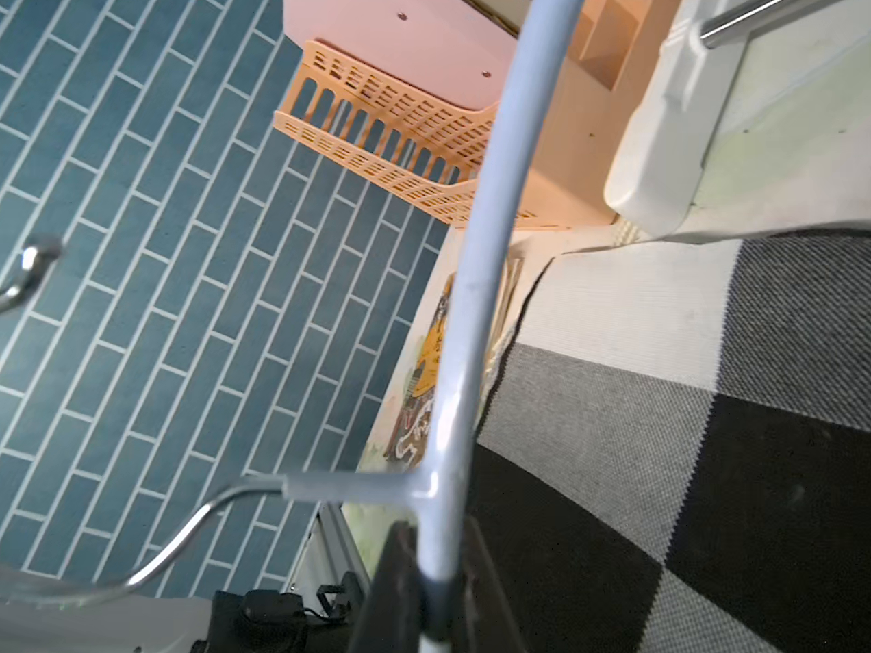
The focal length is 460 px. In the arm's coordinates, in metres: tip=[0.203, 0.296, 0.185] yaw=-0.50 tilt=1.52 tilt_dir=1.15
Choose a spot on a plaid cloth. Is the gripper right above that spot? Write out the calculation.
Plaid cloth: pixel (717, 494)
Spot straight below the gripper: below the image
Offset right in the image: about -0.005 m
Offset up in the image: about 0.062 m
Image right, in the arm's axes = (cos(yaw), sin(yaw)) = (cos(-0.50), sin(-0.50)) = (0.878, -0.479)
Image up, in the arm's axes = (-sin(yaw), cos(yaw)) = (0.479, 0.878)
Move = offset right * image right + offset up * image up = -0.005 * (0.878, -0.479) + 0.062 * (0.479, 0.878) = (0.025, 0.057) m
Goal = tip + move = (0.203, 0.296) + (0.025, 0.057) = (0.228, 0.353) m
Distance to move = sqrt(0.025^2 + 0.057^2) = 0.062 m
Lined up (within 0.02 m)? 0.062 >= 0.02, so no
